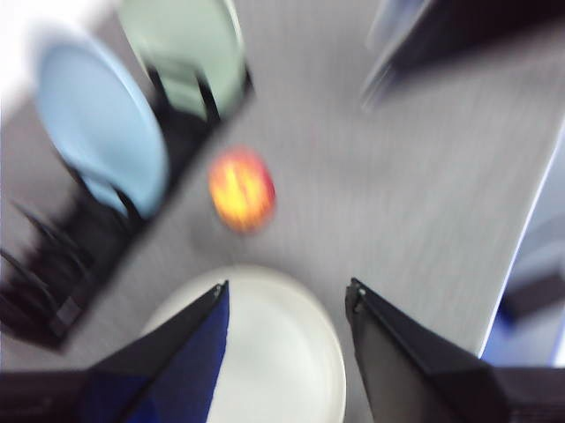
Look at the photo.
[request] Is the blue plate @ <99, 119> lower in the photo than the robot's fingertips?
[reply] No.
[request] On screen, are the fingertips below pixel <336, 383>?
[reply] No.
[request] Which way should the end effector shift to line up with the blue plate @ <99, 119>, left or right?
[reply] Left.
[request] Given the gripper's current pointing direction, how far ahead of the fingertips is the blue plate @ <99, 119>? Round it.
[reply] 0.37 metres.
